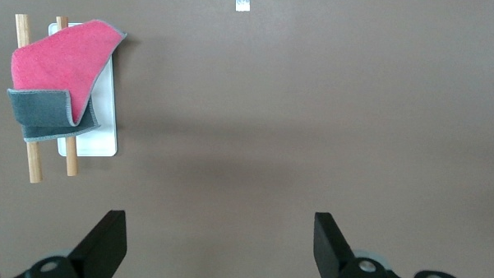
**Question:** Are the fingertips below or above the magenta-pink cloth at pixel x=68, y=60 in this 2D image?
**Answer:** Below

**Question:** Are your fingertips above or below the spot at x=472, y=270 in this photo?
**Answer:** Above

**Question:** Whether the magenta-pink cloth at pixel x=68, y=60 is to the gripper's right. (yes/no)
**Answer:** No

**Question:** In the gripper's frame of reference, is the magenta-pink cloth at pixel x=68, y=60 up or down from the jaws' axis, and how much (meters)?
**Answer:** Up: 0.090 meters

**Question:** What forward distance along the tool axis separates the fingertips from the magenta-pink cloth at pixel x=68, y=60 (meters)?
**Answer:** 0.306 meters

